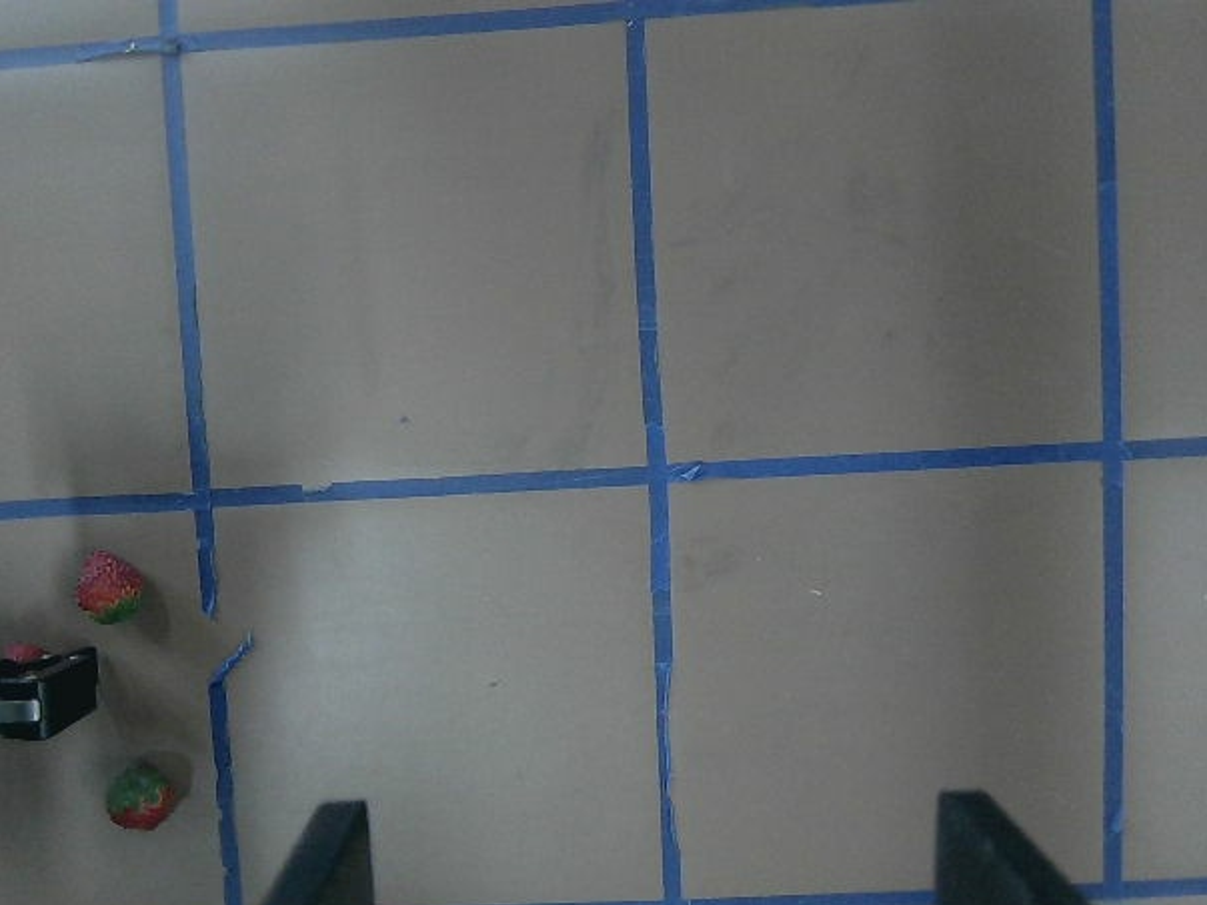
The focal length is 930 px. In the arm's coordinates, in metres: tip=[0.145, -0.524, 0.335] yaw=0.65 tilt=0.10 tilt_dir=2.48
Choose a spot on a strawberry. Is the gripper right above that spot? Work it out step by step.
Strawberry: at (109, 591)
Spot straight below the gripper: (623, 586)
Gap right in the image ≈ -0.270 m
Gap up in the image ≈ 0.004 m
Image right, in the arm's axes = (cos(yaw), sin(yaw)) = (cos(0.65), sin(0.65)) = (0.796, 0.605)
Image up, in the arm's axes = (-sin(yaw), cos(yaw)) = (-0.605, 0.796)
Move = gap right · image right + gap up · image up = -0.270 · (0.796, 0.605) + 0.004 · (-0.605, 0.796) = (-0.217, -0.160) m
Goal = tip + move = (0.145, -0.524) + (-0.217, -0.160) = (-0.072, -0.684) m
Length of the move = √((-0.217)² + (-0.160)²) = 0.270 m
Lined up (within 0.02 m)? 0.270 ≥ 0.02, so no
